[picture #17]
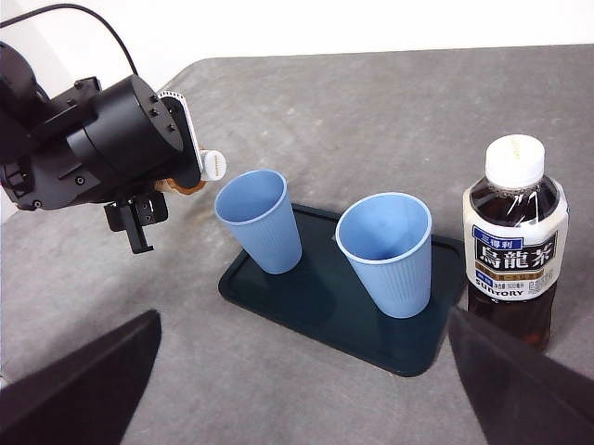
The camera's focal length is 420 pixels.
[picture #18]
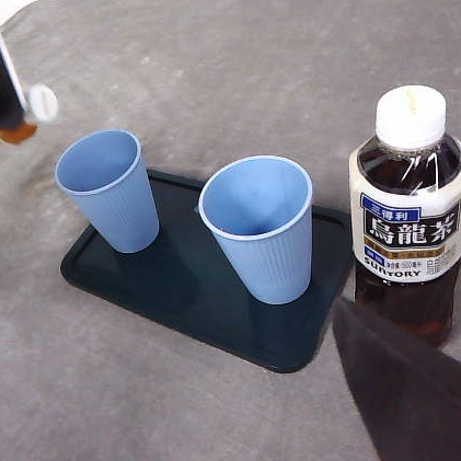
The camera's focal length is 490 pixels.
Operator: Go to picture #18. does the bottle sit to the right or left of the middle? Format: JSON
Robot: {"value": "right"}
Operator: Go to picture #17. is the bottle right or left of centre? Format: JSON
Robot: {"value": "right"}
